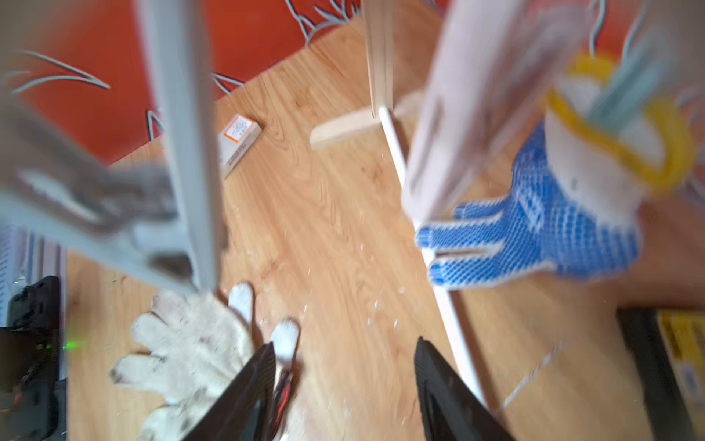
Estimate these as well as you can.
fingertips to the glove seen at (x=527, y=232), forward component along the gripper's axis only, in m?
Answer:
That'd be 0.086 m.
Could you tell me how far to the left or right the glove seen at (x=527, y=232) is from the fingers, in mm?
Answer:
125 mm to the right to line up with the glove seen at (x=527, y=232).
